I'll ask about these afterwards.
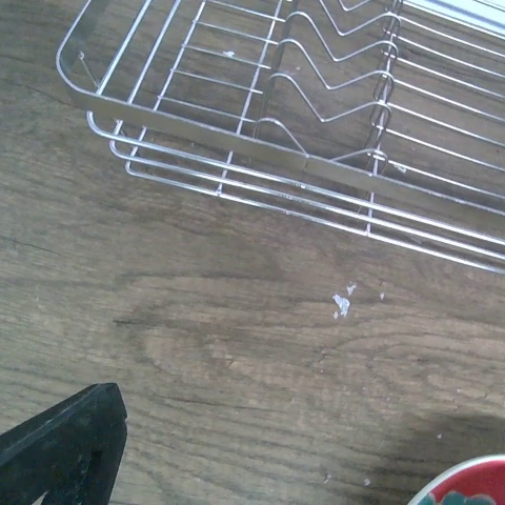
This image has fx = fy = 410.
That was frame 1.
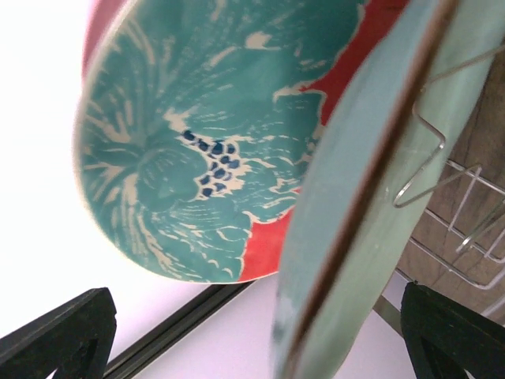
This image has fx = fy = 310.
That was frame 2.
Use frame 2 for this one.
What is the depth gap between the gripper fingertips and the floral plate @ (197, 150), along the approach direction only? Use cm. Approx. 7.2 cm
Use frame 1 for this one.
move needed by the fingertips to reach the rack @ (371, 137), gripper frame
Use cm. 5.3 cm right; 1.2 cm up; 31.1 cm forward
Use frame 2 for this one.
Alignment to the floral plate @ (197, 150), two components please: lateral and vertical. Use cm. 2.9 cm left; 2.7 cm up
